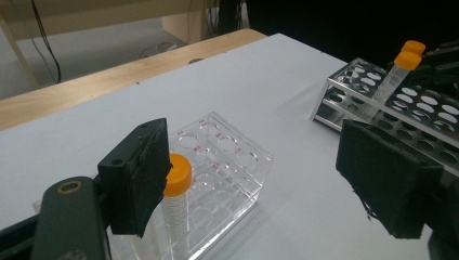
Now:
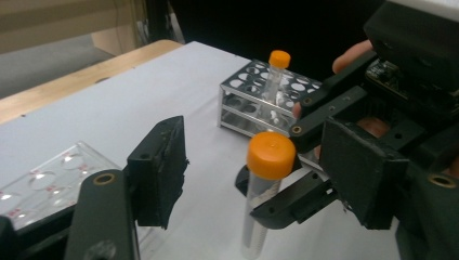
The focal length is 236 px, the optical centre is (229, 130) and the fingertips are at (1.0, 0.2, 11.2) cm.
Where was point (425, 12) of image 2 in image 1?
out of view
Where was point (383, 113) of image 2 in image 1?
out of view
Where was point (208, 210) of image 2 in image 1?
[307, 197]
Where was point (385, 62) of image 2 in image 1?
out of view
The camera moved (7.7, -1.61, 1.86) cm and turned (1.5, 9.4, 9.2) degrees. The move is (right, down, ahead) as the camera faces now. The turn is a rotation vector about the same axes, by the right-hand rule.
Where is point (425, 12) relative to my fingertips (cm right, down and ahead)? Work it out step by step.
In image 1: out of view, so can't triangulate
Depth by eye ≈ 10.0 cm
Right of the camera = (x − centre x) × depth / focal length = (425 − 229) × 10.0 / 236 = 8.3 cm
Down from the camera = (y − centre y) × depth / focal length = (12 − 130) × 10.0 / 236 = -5.0 cm
Offset = (right, down, depth) − fingertips = (8.3, -5.0, 10.0) − (1.0, 0.2, 11.2) = (7.3, -5.2, -1.2) cm
Between the fingers? no
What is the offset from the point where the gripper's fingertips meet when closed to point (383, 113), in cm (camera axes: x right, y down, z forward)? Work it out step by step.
In image 1: out of view, so can't triangulate
Depth by eye ≈ 13.8 cm
Right of the camera = (x − centre x) × depth / focal length = (383 − 229) × 13.8 / 236 = 9.0 cm
Down from the camera = (y − centre y) × depth / focal length = (113 − 130) × 13.8 / 236 = -1.0 cm
Offset = (right, down, depth) − fingertips = (9.0, -1.0, 13.8) − (1.0, 0.2, 11.2) = (8.0, -1.2, 2.6) cm
Between the fingers? no
